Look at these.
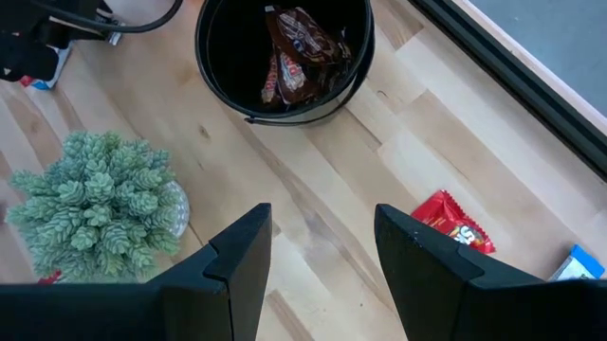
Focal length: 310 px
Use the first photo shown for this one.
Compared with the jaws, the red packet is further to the right in the image.
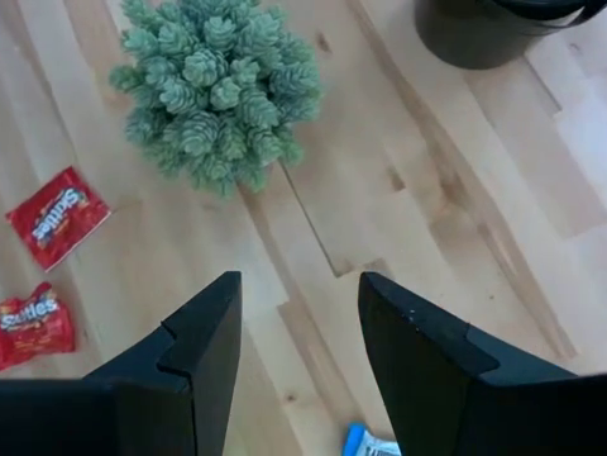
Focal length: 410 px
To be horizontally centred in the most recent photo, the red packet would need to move right.
